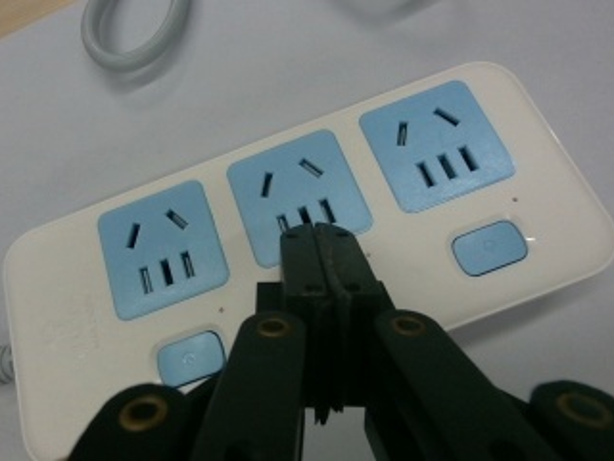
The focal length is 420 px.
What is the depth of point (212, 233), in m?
0.120
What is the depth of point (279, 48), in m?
0.175
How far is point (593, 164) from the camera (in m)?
0.143
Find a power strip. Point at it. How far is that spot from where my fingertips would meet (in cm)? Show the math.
Where the fingertips would meet: pixel (315, 258), depth ~ 11.4 cm
Power strip: pixel (434, 168), depth ~ 11.8 cm
Ahead = object depth - fingertip depth = 11.8 - 11.4 = 0.4 cm
Right of the fingertips ~ 3.4 cm
Down from the fingertips ~ -2.5 cm
Total distance = sqrt(ahead**2 + right**2 + down**2) = sqrt(0.4**2 + 3.4**2 + (-2.5)**2) = 4.2 cm
